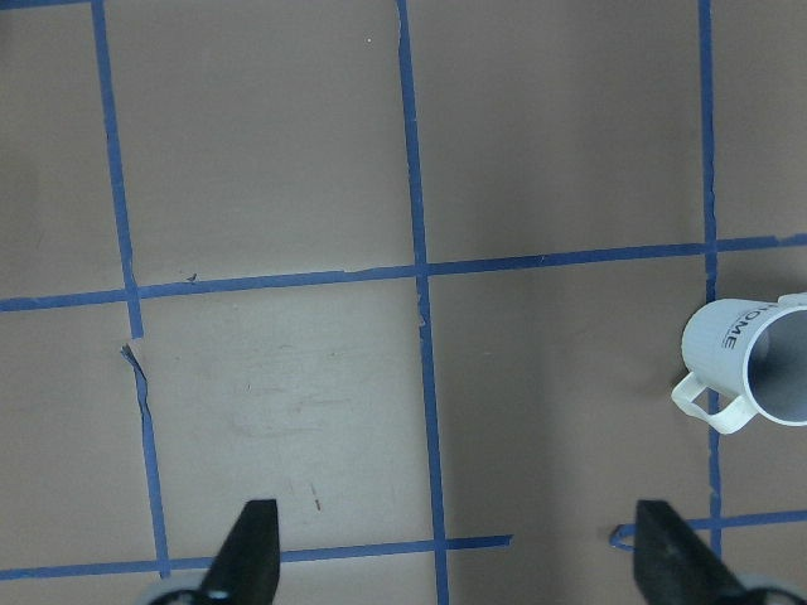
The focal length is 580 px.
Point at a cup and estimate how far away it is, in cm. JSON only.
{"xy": [744, 347], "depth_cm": 39.7}
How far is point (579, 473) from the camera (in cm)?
50.0
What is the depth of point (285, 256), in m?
0.480
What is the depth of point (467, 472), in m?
0.499
